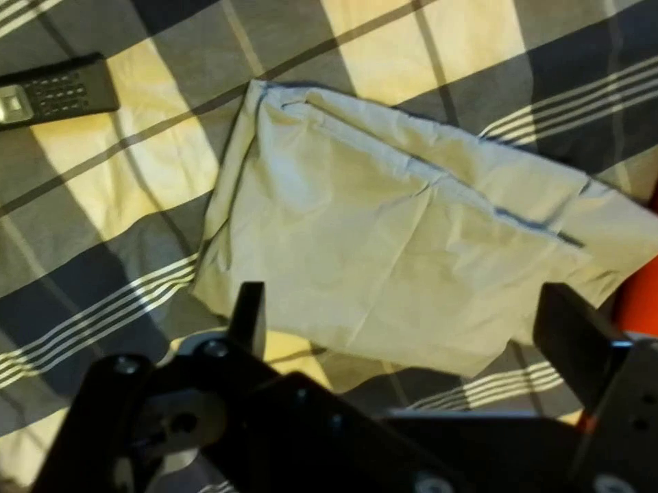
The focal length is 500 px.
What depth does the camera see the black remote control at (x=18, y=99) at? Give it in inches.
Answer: Somewhere near 18.5 inches.
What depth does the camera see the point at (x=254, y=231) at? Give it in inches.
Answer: Somewhere near 21.0 inches.
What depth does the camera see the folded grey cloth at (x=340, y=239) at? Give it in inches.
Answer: Somewhere near 21.7 inches.
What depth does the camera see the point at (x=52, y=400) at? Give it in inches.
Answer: Somewhere near 24.2 inches.
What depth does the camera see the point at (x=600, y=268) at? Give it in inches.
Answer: Somewhere near 22.7 inches.
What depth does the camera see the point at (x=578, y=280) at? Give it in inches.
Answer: Somewhere near 22.9 inches.
